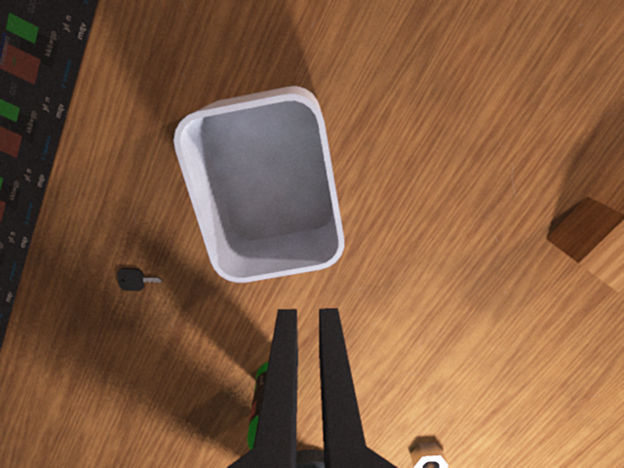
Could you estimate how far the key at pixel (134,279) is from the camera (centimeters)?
44 centimeters

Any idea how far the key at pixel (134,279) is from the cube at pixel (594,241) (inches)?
18 inches

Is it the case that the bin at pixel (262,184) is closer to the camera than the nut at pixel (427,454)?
yes

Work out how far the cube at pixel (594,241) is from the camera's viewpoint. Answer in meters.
0.38 meters

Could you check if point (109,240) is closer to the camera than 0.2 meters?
no

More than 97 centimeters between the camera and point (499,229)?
no

